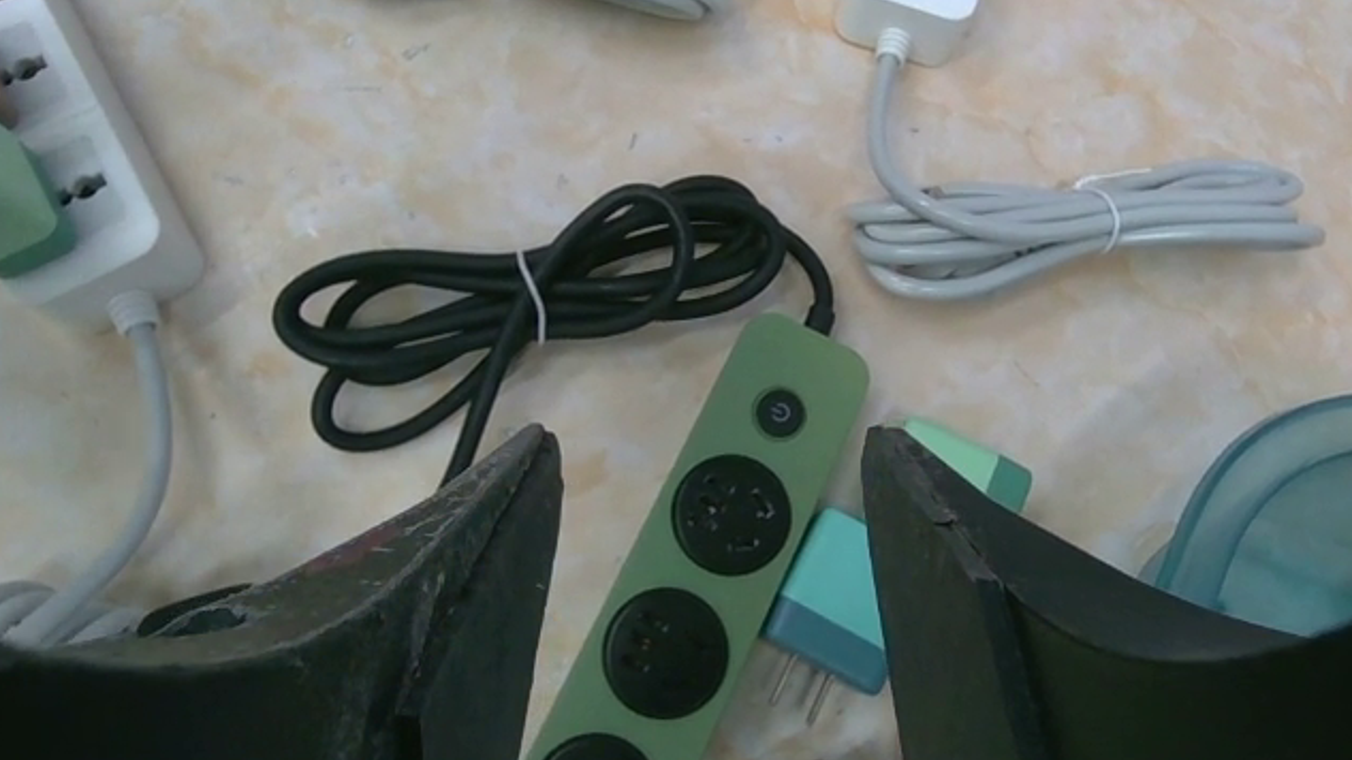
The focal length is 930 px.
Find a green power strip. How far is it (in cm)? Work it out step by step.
Position in the image: (656, 671)
Edge pixels: (628, 560), (760, 625)
Size in pixels = √((760 - 628)² + (625 - 560)²) = 147 px
Physical size ≈ 4.4 cm
Distance from the camera = focal length · physical size / size in pixels = 930 · 4.4 / 147 = 27.8 cm
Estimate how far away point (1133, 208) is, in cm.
32.6
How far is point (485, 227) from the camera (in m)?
0.335
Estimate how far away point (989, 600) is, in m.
0.081
